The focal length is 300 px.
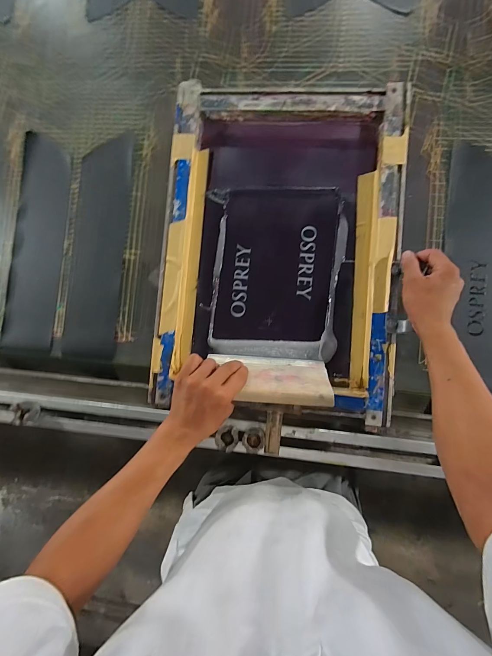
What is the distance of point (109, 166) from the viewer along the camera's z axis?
1.880ft

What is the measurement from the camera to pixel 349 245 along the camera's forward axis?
1.702 ft

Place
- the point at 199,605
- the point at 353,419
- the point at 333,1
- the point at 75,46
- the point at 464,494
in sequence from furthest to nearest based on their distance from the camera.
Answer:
the point at 75,46 → the point at 333,1 → the point at 353,419 → the point at 464,494 → the point at 199,605

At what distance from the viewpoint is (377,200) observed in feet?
1.638

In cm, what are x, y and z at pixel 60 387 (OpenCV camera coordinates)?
(-34.5, 11.0, 55.9)

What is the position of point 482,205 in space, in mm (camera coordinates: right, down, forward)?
(402, -208, 509)

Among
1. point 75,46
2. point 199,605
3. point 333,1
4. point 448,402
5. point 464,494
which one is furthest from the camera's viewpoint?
point 75,46

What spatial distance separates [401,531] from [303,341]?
120.1cm

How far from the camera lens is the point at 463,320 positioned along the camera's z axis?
1.632ft

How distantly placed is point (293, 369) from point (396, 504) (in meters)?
1.177

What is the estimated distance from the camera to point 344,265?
51.8 centimetres

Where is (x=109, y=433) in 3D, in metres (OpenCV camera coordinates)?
(-0.241, 0.186, 0.528)

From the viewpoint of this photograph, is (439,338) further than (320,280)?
No

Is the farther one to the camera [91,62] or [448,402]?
[91,62]

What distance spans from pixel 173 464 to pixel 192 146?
20.36 inches

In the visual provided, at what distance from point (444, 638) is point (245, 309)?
432 mm

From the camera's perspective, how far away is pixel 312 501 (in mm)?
394

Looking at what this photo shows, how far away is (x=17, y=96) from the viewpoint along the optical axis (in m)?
0.600

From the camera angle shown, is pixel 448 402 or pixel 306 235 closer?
pixel 448 402

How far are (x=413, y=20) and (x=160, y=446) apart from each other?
0.817 meters

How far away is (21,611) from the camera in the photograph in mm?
239

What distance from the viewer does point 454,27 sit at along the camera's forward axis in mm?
520

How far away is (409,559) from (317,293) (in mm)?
1292
